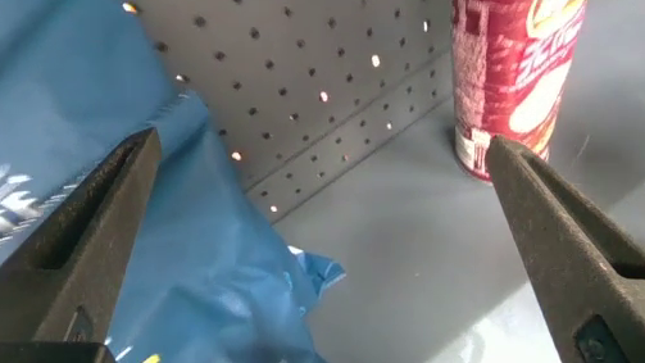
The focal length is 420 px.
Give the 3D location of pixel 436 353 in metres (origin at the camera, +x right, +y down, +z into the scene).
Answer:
(0.075, 0.113, 0.285)

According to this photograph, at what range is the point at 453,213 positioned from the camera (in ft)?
1.102

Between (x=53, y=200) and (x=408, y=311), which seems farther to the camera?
(x=408, y=311)

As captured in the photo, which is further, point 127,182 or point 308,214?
point 308,214

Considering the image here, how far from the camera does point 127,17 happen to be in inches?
6.13

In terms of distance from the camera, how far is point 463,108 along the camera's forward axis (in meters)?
0.291

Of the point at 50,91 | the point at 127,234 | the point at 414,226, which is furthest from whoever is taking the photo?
the point at 414,226

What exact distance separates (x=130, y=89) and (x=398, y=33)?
21.3 cm

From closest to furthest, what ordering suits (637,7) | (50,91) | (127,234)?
(127,234) < (50,91) < (637,7)

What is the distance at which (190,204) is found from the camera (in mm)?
173

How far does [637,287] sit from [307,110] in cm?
24.9

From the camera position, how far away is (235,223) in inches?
7.21

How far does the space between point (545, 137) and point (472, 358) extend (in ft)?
0.516

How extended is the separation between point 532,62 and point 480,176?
0.395ft

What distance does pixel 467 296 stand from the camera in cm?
30.0

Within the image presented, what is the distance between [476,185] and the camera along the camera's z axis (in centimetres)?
34.4

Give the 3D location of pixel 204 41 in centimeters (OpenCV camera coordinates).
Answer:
(-6.7, -7.9, 23.1)

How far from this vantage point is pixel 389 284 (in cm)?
31.7

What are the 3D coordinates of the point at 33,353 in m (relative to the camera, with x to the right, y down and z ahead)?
(-0.042, 0.025, 0.059)

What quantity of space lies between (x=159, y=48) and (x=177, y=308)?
0.139 meters

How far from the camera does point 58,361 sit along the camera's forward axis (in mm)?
59

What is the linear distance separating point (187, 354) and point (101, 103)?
0.106 meters

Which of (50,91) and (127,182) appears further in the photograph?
(50,91)
